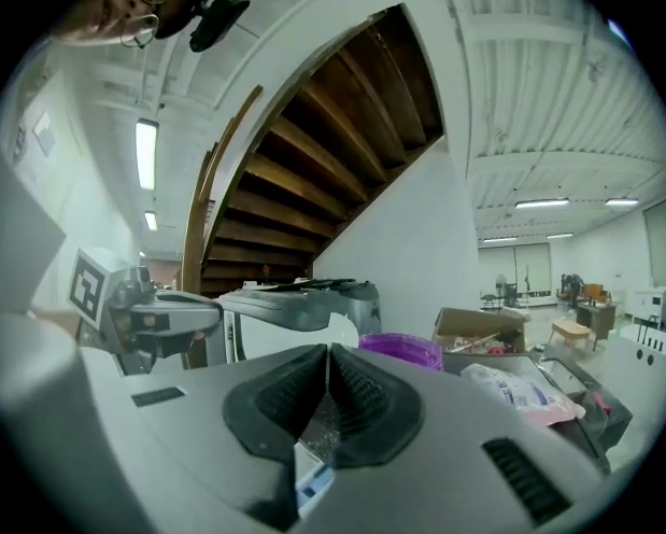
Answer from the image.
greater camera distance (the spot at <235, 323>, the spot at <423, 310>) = spot at <423, 310>
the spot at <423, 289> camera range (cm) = 140.9
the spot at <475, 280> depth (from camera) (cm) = 119.8
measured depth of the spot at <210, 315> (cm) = 15.7
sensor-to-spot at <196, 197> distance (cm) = 110.8
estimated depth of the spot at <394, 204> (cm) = 152.0
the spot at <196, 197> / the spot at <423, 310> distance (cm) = 232.1
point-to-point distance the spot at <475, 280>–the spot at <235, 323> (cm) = 178.9
